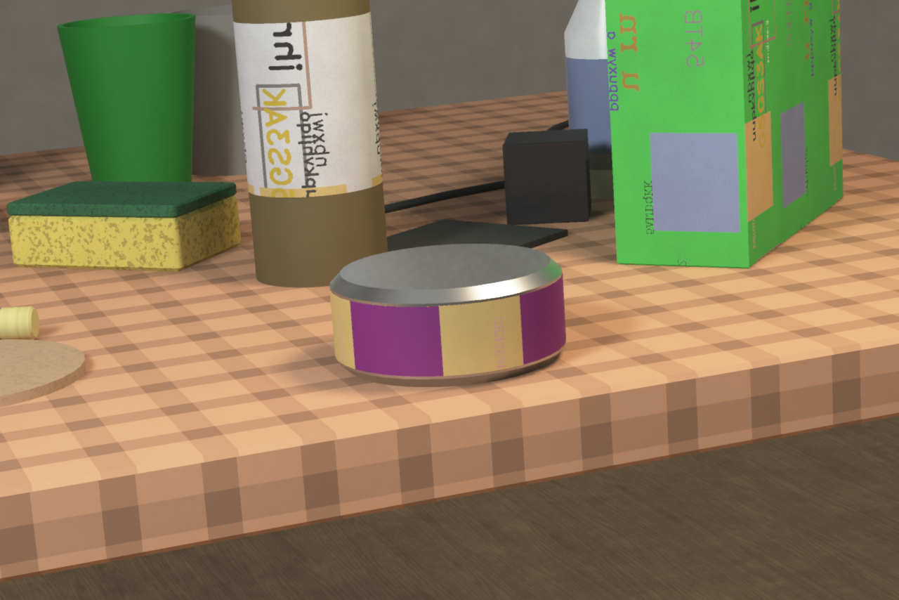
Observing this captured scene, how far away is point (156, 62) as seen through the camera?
3.554 feet

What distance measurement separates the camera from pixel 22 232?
0.939 metres

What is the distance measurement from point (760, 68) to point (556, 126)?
422mm

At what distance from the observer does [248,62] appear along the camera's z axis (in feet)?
2.785

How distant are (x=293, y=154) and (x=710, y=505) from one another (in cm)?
197.7

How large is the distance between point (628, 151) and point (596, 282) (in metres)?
0.061

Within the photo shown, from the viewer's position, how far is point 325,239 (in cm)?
85.6

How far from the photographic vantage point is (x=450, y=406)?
66.6 centimetres

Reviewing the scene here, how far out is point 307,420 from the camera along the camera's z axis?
26.00 inches

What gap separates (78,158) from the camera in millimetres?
1286

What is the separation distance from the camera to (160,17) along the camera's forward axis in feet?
3.741

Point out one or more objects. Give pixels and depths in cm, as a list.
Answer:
- cube [547,177]: 96.1 cm
- sponge [124,225]: 91.5 cm

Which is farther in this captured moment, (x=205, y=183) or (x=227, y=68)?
(x=227, y=68)

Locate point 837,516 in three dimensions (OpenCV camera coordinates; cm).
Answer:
(52.5, 29.3, 266.9)

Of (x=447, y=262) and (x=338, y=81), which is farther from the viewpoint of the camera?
(x=338, y=81)

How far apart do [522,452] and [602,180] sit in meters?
0.374

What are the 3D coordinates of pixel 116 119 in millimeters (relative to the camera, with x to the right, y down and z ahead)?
(-184, -100, 1089)

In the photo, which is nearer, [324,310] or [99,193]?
[324,310]
